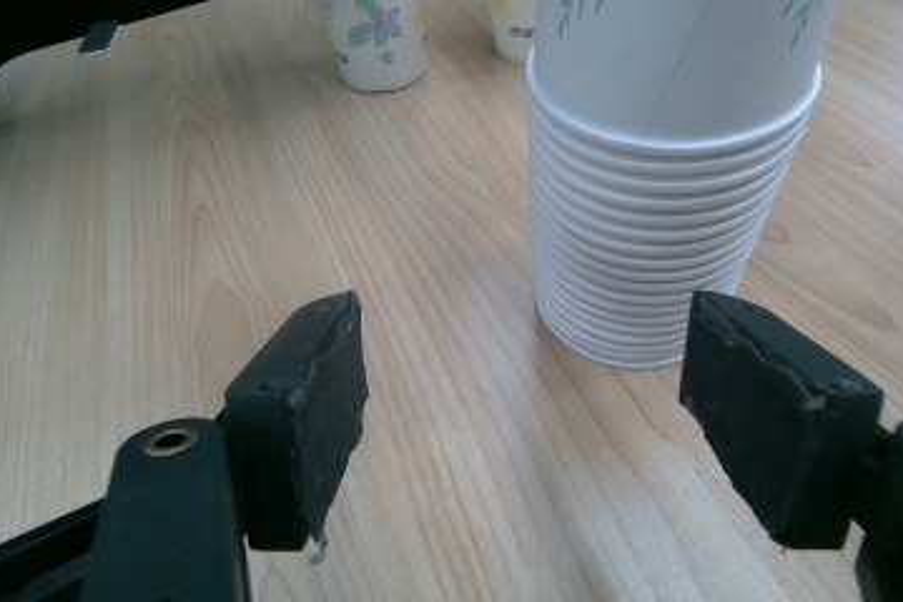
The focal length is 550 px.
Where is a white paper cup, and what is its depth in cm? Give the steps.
Position in the image: (377, 28)
Endpoints: (332, 46), (425, 46)
Apparent size = 425 - 332 = 93 px
Actual size ≈ 5.2 cm
Depth = focal length × actual size / apparent size = 550 × 5.2 / 93 = 30.8 cm
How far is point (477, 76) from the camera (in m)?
0.32
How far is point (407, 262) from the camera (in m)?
0.23
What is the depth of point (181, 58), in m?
0.38
